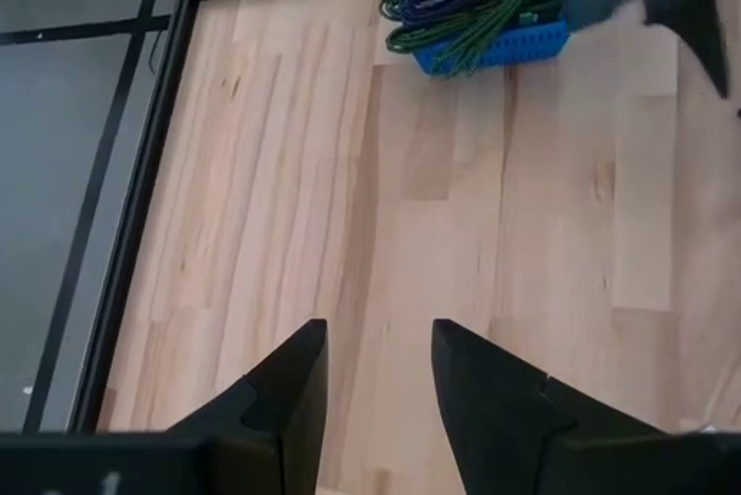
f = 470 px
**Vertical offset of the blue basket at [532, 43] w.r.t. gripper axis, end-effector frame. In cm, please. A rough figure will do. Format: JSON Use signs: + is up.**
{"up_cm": 10}

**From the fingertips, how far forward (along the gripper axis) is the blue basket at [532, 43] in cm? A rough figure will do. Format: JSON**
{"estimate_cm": 35}

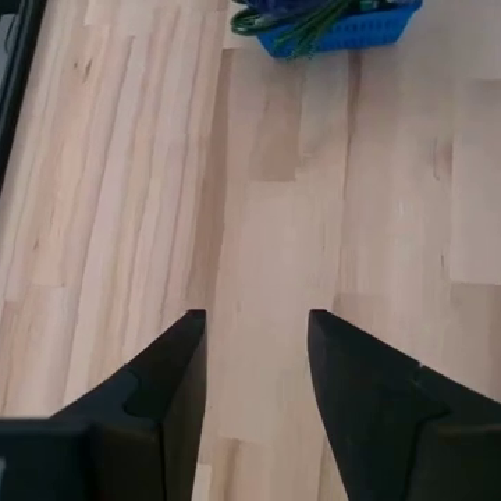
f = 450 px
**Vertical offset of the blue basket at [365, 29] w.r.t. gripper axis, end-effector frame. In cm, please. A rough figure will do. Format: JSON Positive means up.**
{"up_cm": 11}

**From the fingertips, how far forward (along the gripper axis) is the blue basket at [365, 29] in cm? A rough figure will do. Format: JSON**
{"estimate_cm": 36}

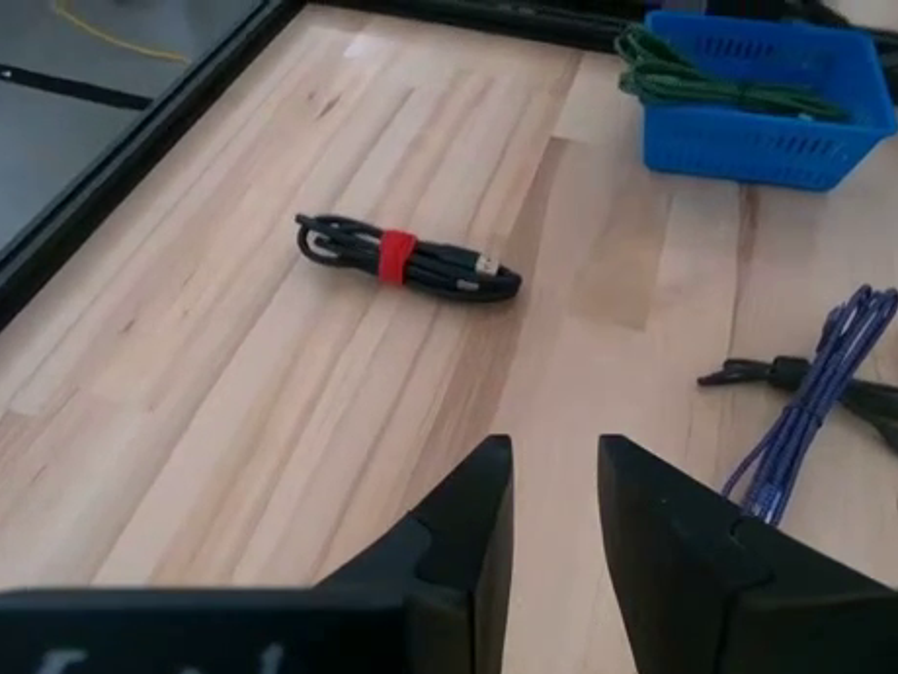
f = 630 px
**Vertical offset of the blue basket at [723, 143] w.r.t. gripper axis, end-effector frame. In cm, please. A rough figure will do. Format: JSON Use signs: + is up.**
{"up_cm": 5}

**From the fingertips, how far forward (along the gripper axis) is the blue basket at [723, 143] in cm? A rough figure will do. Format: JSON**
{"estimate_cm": 32}

